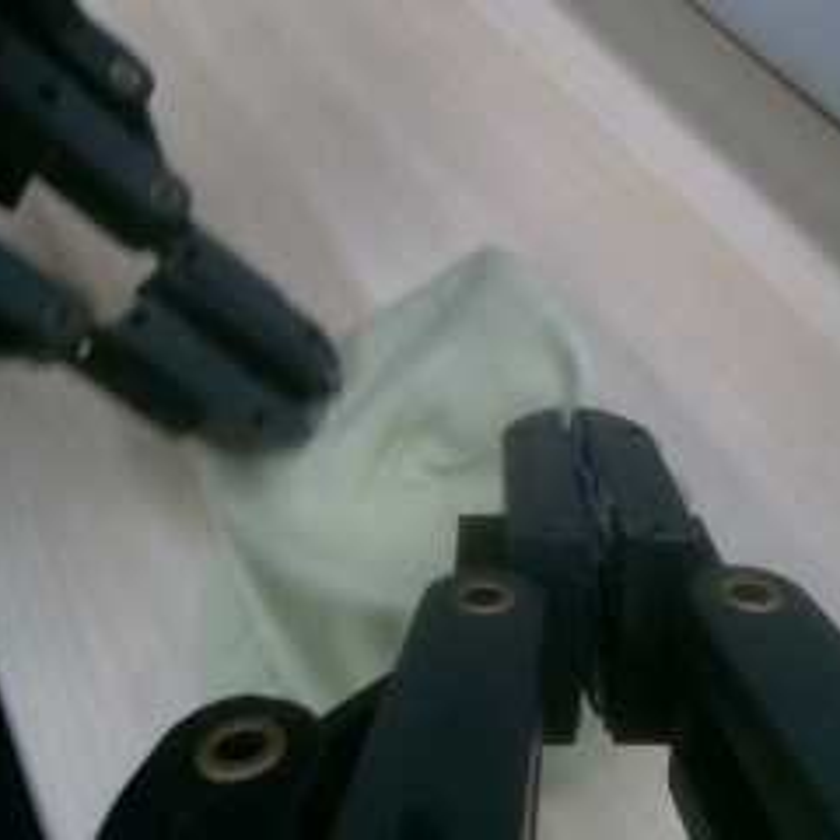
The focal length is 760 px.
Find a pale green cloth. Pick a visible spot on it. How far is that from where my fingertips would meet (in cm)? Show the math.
Where the fingertips would meet: pixel (559, 464), depth ≈ 11.2 cm
Pale green cloth: pixel (337, 509), depth ≈ 16.5 cm
Ahead = object depth - fingertip depth = 16.5 - 11.2 = 5.3 cm
Right of the fingertips ≈ -4.4 cm
Down from the fingertips ≈ 1.3 cm
Distance = √(ahead² + right² + down²) = √(5.3² + (-4.4)² + 1.3²) = 7.0 cm
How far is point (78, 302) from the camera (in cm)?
12.5
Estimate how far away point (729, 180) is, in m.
0.200
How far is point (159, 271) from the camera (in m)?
0.141
